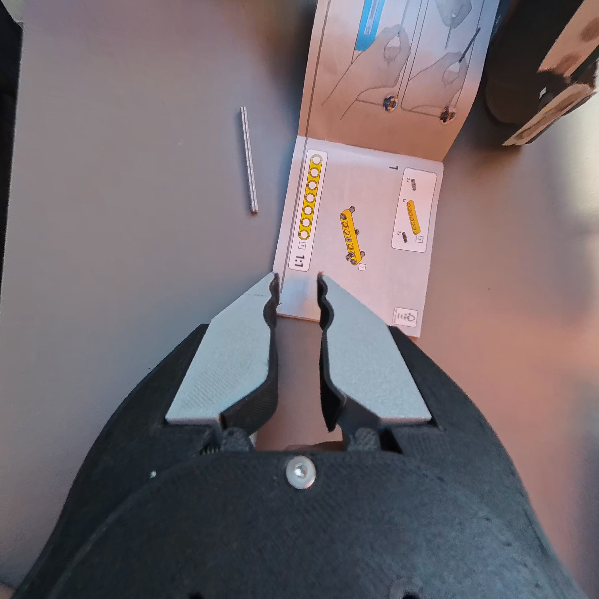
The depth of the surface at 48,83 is 16.6 centimetres.
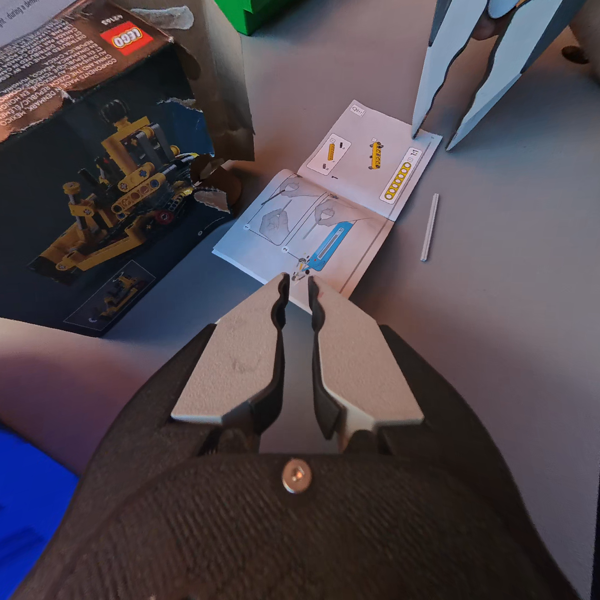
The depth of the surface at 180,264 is 20.7 centimetres.
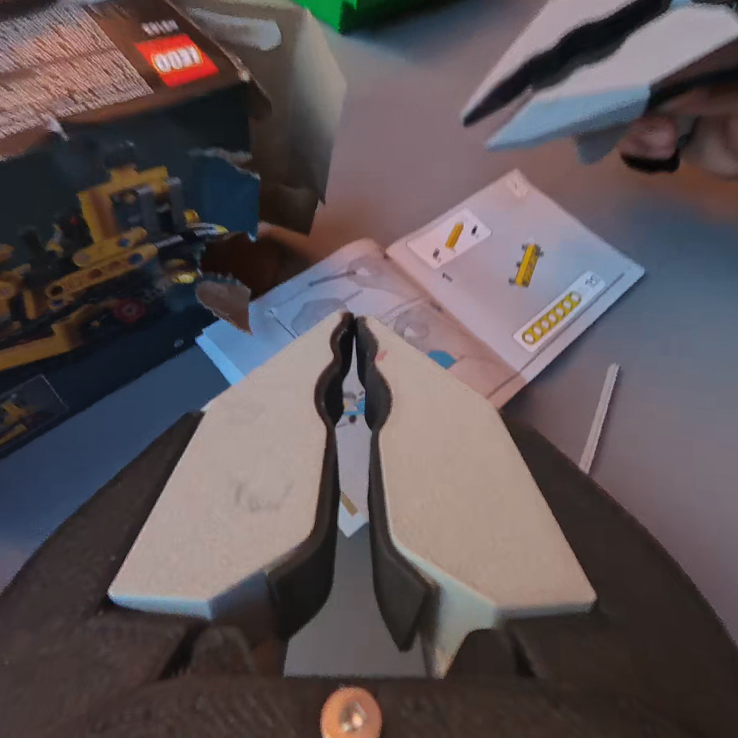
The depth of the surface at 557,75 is 23.6 centimetres.
